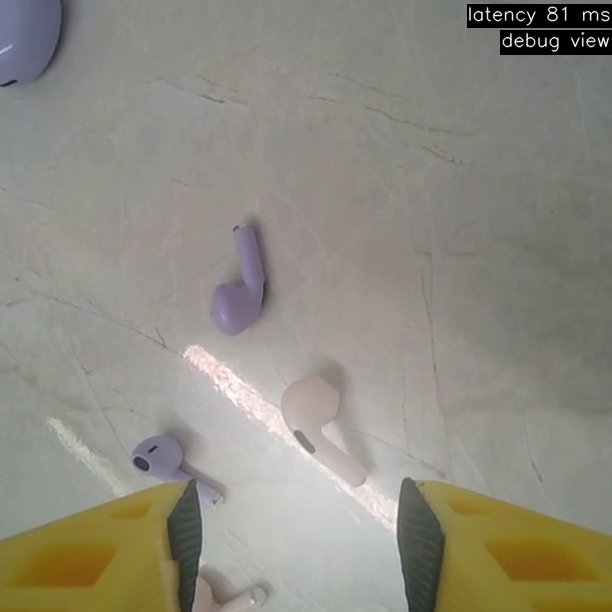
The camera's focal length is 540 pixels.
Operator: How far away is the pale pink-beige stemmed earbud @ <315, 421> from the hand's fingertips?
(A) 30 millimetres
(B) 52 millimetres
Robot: (B)
